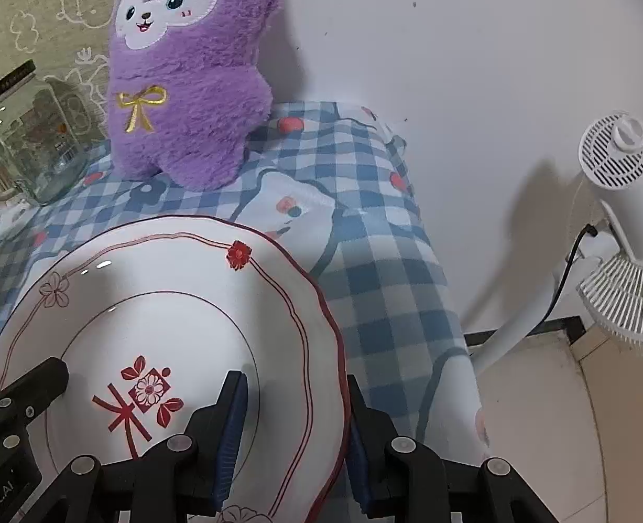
Prompt: Which is farther from the spot the photo was taken from, the surface at (184,355) or the surface at (335,337)?
Response: surface at (184,355)

Prompt: depth from camera for the surface at (457,349)
Report lengths in inches. Leave out the unit.
Response: 5.3

Prompt: distance camera the surface at (244,228)
Report lengths in inches. Leave out the unit.
Response: 5.8

Prompt: hey which is further back, the surface at (115,139) or the surface at (173,267)
Response: surface at (115,139)

Prompt: Estimate, in the real 3D scene, the distance from the surface at (184,355) to the surface at (335,337). Report lengths in inches. Leave out the unit.
Response: 2.8

Prompt: Along the viewing direction, how far away is the surface at (165,102)? Report lengths in inches. Leave out the unit.
Response: 6.6

Prompt: how far away is the surface at (165,102) from the surface at (244,228)
Report lengths in inches. Leave out the unit.
Response: 4.2

